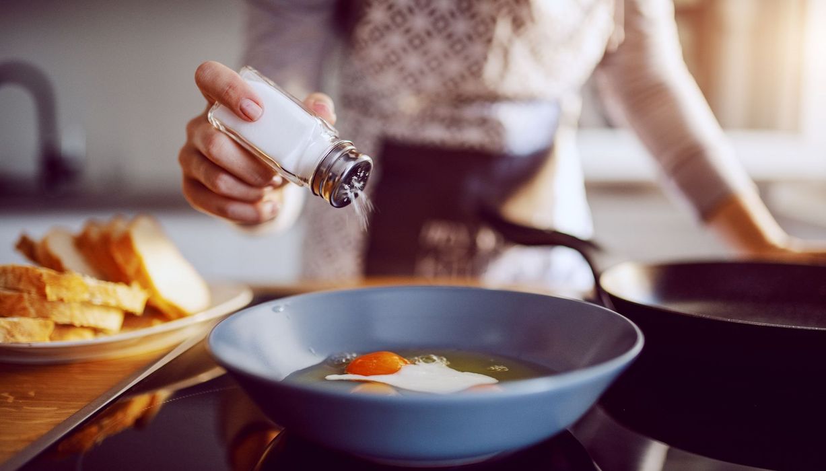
At full length, the glass salt shaker near x=297, y=144 measures close to 10 centimeters.
The glass salt shaker near x=297, y=144 is roughly 4 centimeters across.
The actual length of the raw egg is close to 9 centimeters.
Ranking the slice of toast near x=159, y=268 and the glass salt shaker near x=297, y=144 by depth, the farther comes out as the slice of toast.
Of the frying pan handle and the raw egg, the one in front from the camera's view is the raw egg.
